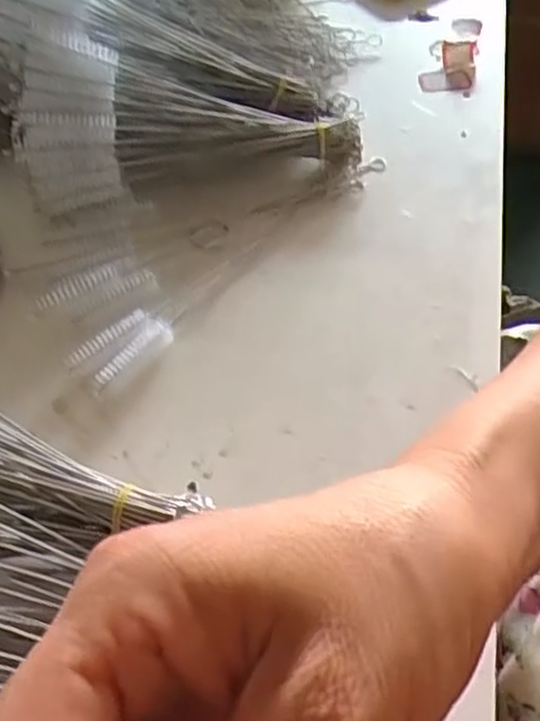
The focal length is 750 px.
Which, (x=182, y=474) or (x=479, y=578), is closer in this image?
(x=479, y=578)

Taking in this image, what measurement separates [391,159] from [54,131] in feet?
0.687

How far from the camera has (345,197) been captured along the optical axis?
46.6cm

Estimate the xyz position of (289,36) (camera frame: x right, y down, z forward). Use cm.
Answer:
(1.4, -23.4, 54.2)

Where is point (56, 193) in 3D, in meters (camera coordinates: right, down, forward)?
(-0.123, -0.096, 0.434)

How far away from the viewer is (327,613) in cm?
13.2

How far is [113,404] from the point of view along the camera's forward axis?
380 millimetres

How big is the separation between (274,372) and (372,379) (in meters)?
0.051

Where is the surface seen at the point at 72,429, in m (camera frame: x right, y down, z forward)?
(-0.098, 0.034, 0.374)

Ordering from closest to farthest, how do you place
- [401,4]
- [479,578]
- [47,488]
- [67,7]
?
[479,578], [47,488], [67,7], [401,4]

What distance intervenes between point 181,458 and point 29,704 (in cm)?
24.7

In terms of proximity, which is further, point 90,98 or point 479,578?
point 90,98

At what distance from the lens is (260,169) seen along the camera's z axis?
1.515 feet

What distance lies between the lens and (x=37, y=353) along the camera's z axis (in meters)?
0.396

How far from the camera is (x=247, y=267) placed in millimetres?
438

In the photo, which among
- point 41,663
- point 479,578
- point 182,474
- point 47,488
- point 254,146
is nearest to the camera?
point 41,663

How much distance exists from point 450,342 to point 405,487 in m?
0.255

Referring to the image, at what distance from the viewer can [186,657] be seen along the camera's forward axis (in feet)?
0.427

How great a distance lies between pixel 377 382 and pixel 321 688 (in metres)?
0.272

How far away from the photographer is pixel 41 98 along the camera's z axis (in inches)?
16.20

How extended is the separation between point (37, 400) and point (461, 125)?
327 mm

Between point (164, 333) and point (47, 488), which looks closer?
point (47, 488)

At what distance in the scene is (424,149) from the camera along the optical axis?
0.496 metres
